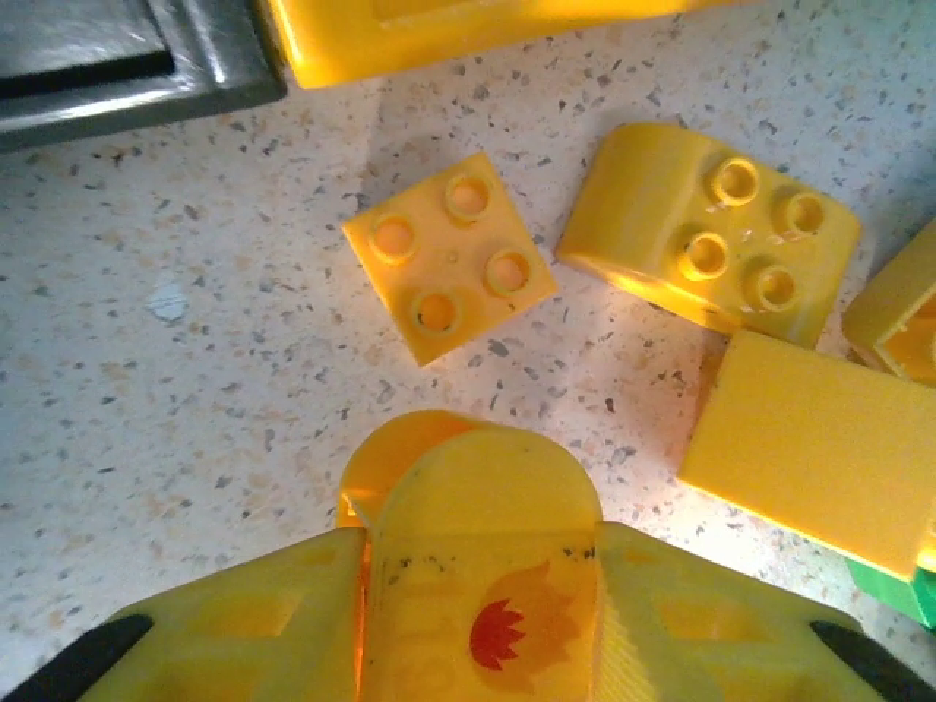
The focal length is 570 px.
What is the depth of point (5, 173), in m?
0.12
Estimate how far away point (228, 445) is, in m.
0.12
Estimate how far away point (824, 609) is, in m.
0.06
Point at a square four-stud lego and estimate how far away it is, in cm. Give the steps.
Location: (449, 256)
Edge pixels: (411, 187), (490, 329)
Size in pixels = √((490 − 411)² + (329 − 187)²) = 162 px
Physical size ≈ 3.1 cm
Depth = focal length × physical size ÷ size in pixels = 570 × 3.1 ÷ 162 = 10.9 cm
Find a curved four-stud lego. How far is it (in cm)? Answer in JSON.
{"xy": [698, 242], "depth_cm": 11.3}
